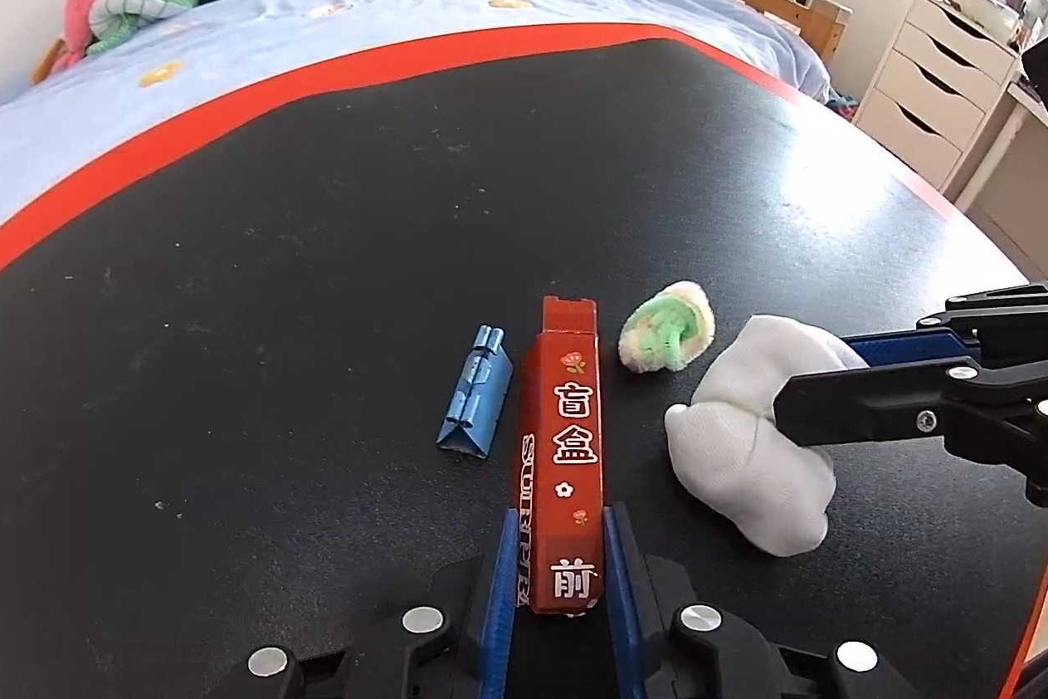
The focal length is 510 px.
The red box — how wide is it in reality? The red box is approximately 0.022m in width.
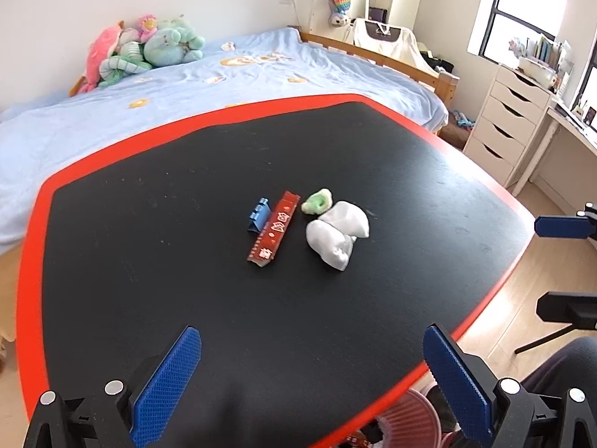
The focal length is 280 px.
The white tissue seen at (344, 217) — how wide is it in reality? The white tissue seen at (344, 217) is approximately 0.042m in width.
